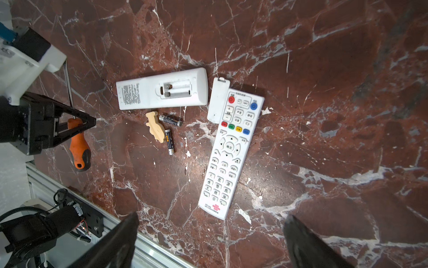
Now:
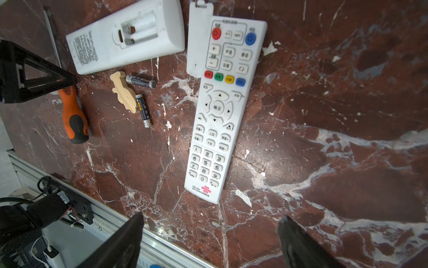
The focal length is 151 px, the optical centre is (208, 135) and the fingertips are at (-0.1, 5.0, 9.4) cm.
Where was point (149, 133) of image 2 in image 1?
[171, 159]
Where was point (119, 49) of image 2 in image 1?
[159, 98]
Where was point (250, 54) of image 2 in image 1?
[253, 115]
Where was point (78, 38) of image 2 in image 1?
[126, 86]
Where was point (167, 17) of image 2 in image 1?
[199, 85]
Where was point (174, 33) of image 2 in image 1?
[202, 95]
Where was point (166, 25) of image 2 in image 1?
[197, 90]
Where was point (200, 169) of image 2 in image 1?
[213, 191]
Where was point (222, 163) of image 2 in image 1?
[230, 187]
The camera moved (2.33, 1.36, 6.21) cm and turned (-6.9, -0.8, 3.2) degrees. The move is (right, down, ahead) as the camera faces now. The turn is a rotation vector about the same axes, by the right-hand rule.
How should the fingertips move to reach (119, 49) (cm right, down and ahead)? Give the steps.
Same point in image 1: (159, 98)
Lens distortion: small
Without the rotation = (159, 98) rotated by (6.9, 0.8, -3.2) degrees = (157, 81)
Shift in x = 157 - 119 = 38 px
Pixels from centre = 157 - 208 = -51 px
Depth = (focal length * move right - pixels from centre * move ahead) / shift = (151 * 2.33 - (-51) * 6.21) / 38 = (351.83 - (-316.71)) / 38 = 668.54 / 38 = 17.6 cm
Right of the camera ~ -10.4 cm
Down from the camera ~ -9.4 cm
Offset = (right, down, depth) - fingertips = (-10.4, -9.4, 17.6) - (-0.1, 5.0, 9.4) = (-10.3, -14.4, 8.2) cm
Would closing now pinch that exact spot? no
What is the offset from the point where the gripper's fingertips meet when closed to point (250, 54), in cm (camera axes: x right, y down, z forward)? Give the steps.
Same point in image 1: (253, 115)
Lens distortion: small
Without the rotation = (253, 115) rotated by (6.9, 0.8, -3.2) degrees = (255, 93)
Shift in y = 93 - 54 = 39 px
Pixels from centre = 93 - 135 = -42 px
Depth = (focal length * move down - pixels from centre * move ahead) / shift = (151 * 1.36 - (-42) * 6.21) / 39 = (205.36 - (-260.82)) / 39 = 466.18 / 39 = 12.0 cm
Right of the camera ~ 3.3 cm
Down from the camera ~ -5.9 cm
Offset = (right, down, depth) - fingertips = (3.3, -5.9, 12.0) - (-0.1, 5.0, 9.4) = (3.4, -10.9, 2.6) cm
Would closing now pinch that exact spot? no
